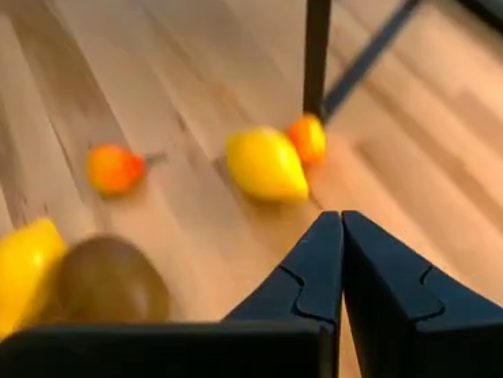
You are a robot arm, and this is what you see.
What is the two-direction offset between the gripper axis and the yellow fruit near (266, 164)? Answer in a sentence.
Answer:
Aligning the claw with the yellow fruit near (266, 164) in the gripper frame takes 35 mm left and 49 mm down.
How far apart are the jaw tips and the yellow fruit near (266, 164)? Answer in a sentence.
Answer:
Measured at the fingertips, my distance to the yellow fruit near (266, 164) is 170 mm.
